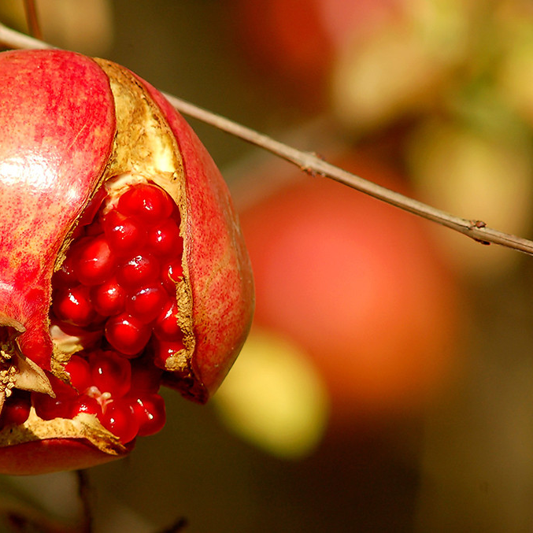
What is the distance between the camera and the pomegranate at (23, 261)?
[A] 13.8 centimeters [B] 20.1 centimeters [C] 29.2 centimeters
[B] 20.1 centimeters
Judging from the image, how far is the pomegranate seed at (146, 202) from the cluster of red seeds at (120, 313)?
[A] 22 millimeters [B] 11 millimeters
[A] 22 millimeters
